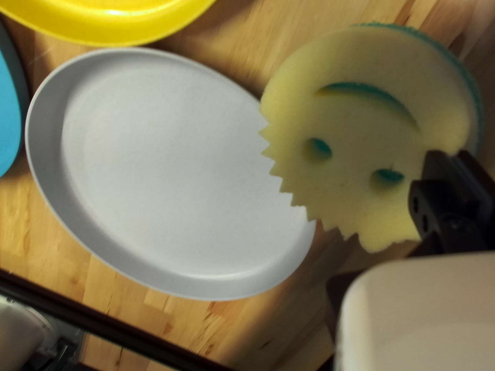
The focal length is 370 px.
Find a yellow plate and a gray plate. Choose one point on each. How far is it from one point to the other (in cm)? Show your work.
Yellow plate: at (110, 17), depth ≈ 25.2 cm
Gray plate: at (172, 172), depth ≈ 32.0 cm
Offset in the image plane ≈ 10.7 cm
Depth offset = 32.0 - 25.2 = 6.8 cm
Total distance = sqrt(offset in the image plane^2 + depth offset^2) = sqrt(10.7^2 + 6.8^2) = 12.7 cm
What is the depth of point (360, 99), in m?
0.147
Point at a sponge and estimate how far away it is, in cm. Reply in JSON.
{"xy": [357, 147], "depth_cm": 15.8}
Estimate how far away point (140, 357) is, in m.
0.508
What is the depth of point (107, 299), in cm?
44.6
